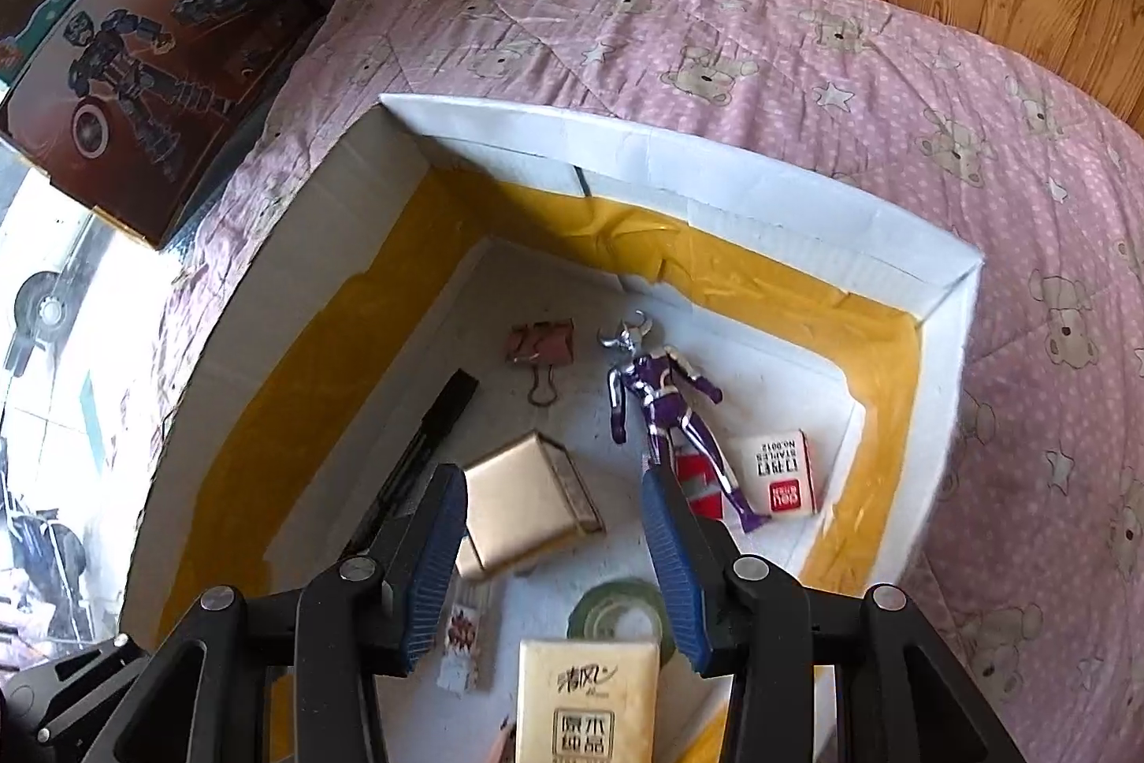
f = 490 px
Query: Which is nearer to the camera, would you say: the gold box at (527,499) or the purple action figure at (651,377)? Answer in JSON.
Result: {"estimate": "gold box"}
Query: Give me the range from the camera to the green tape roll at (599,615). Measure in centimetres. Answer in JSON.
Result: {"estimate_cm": 18.8}
